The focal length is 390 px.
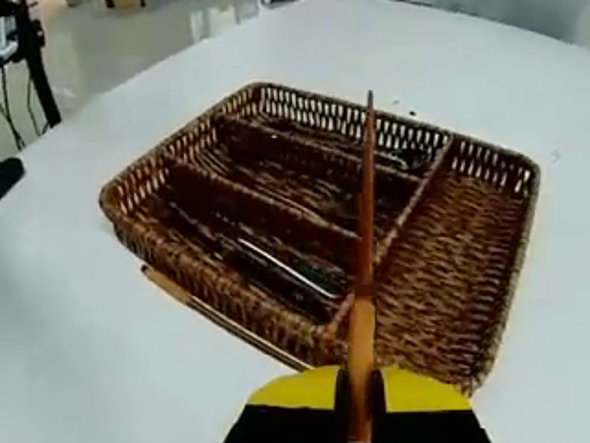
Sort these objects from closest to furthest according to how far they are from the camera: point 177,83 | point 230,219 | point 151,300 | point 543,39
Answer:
point 151,300
point 230,219
point 177,83
point 543,39

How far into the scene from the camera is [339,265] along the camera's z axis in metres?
0.32

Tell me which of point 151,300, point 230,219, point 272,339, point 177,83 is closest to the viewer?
point 272,339

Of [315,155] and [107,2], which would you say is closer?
[315,155]

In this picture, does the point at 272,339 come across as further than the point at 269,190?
No

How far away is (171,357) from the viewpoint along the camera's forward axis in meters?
0.27

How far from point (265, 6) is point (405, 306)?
4242 millimetres

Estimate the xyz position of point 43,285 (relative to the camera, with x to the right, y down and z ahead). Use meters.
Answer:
(-0.255, 0.067, 0.326)

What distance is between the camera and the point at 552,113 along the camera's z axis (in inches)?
18.77

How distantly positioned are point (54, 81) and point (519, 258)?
12.557 ft

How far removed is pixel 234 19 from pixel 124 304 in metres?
3.84

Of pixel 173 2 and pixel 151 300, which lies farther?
pixel 173 2

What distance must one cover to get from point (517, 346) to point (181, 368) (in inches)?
10.04

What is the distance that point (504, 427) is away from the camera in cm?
20.8

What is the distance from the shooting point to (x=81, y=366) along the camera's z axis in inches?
10.40

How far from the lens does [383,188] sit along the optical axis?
354mm

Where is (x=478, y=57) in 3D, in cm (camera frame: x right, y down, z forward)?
(33.9, -30.8, 62.2)

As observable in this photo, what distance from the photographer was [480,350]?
0.799 ft

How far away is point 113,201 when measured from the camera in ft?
1.15

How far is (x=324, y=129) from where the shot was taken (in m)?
0.45

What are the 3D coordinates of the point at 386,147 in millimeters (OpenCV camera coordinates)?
(99, -80, 408)

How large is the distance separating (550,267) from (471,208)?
0.323ft

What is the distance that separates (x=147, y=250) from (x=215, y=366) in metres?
0.12
